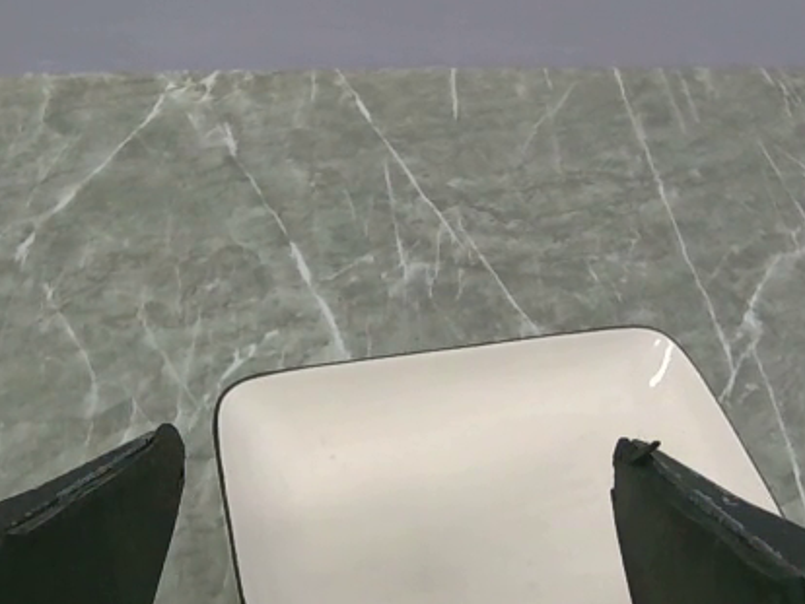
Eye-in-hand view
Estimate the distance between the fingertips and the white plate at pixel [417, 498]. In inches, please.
7.9
